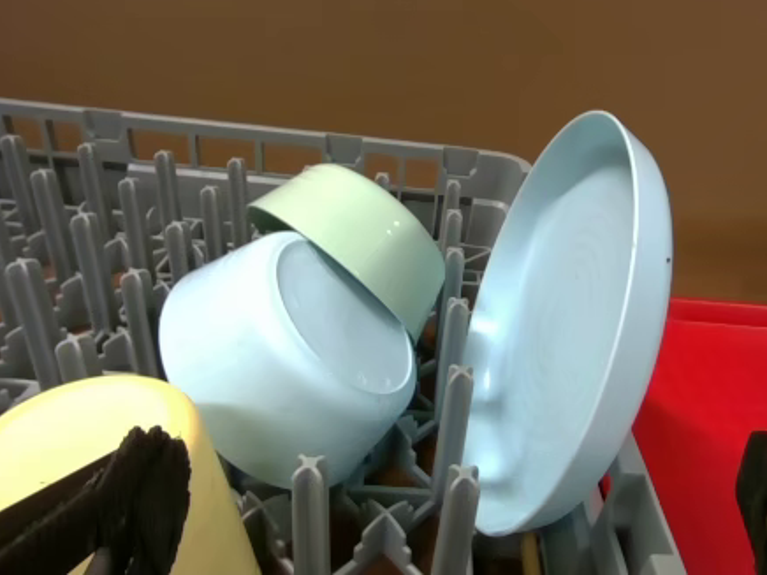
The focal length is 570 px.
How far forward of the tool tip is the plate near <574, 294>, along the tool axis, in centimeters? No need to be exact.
That'd be 17 cm.

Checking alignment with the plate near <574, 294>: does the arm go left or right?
Right for the plate near <574, 294>.

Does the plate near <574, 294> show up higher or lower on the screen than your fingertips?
In the camera image, the plate near <574, 294> appears higher than the fingertips.

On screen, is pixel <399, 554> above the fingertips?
No.

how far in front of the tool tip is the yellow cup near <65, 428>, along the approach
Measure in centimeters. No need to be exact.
Close to 4 cm.

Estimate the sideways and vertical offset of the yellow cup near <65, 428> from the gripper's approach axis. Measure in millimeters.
Move 103 mm left and 32 mm down.

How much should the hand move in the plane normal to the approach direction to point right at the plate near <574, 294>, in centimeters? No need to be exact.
It's 5 cm right and 7 cm down.

